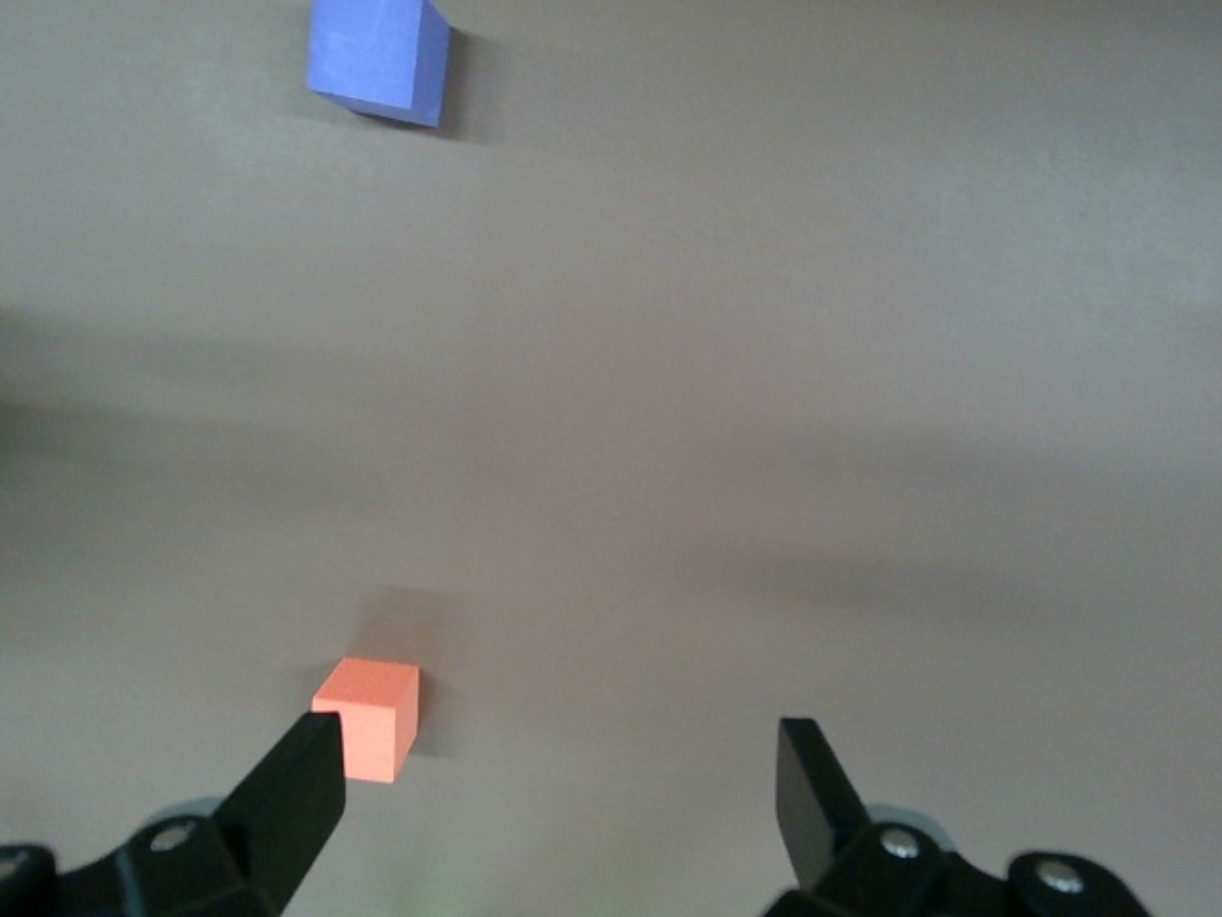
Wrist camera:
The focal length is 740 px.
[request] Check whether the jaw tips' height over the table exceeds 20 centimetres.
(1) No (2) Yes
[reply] (2)
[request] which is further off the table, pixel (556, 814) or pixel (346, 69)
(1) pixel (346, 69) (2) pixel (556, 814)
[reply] (1)
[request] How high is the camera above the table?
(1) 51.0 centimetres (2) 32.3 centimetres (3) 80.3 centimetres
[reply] (1)
